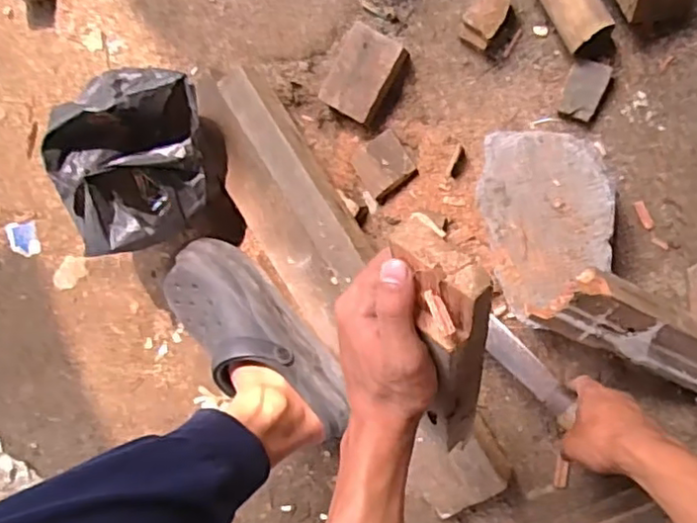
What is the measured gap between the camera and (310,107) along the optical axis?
77.7 cm

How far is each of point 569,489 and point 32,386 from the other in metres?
0.69

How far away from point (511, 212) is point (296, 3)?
35.3 cm

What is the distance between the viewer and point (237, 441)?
57.7cm

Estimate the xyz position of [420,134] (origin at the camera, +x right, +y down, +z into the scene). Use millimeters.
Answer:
(85, -144, 733)

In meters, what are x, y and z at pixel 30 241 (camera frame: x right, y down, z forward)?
(-0.404, -0.024, 0.887)

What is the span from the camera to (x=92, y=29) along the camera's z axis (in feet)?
2.74

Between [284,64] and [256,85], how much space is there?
53 mm

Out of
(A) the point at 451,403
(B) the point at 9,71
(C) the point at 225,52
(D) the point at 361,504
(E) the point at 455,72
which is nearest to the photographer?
(D) the point at 361,504

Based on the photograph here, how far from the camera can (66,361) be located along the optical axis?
87.0cm

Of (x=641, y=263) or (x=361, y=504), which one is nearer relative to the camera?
(x=361, y=504)

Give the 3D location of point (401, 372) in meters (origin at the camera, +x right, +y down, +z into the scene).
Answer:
(0.032, 0.063, 0.363)

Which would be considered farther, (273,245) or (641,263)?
(273,245)

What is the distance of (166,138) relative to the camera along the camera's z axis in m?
0.72

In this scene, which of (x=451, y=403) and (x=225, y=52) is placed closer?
(x=451, y=403)

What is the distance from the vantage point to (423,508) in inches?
29.22

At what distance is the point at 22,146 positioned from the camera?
869 mm

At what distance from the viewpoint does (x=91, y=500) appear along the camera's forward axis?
0.44 metres

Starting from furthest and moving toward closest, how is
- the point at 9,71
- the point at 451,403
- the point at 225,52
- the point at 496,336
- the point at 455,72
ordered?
the point at 9,71, the point at 225,52, the point at 455,72, the point at 496,336, the point at 451,403

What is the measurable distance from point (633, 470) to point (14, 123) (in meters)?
0.83

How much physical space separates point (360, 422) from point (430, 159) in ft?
1.35

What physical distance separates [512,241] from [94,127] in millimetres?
439

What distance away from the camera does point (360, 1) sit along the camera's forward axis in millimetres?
743
